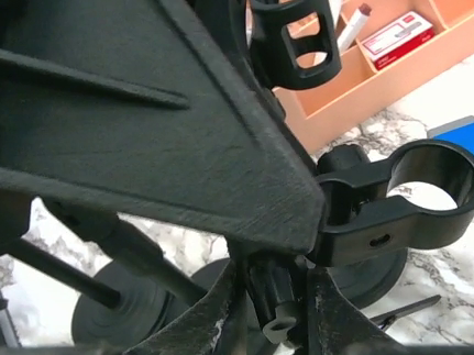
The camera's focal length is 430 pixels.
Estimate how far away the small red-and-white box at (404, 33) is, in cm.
42.4
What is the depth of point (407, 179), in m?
0.139
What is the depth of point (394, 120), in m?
0.426
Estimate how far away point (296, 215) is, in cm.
8.0
